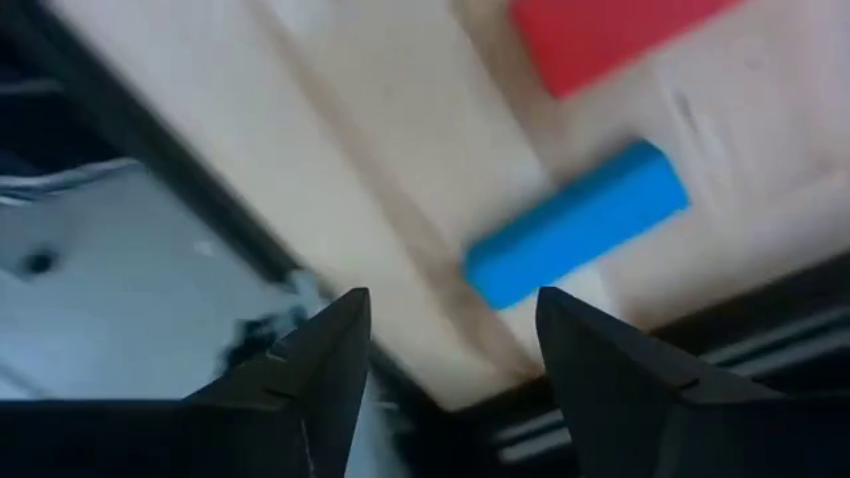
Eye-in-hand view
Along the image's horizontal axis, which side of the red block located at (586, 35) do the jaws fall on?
left

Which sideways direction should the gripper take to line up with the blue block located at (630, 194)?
right

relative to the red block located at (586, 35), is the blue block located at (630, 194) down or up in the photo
down

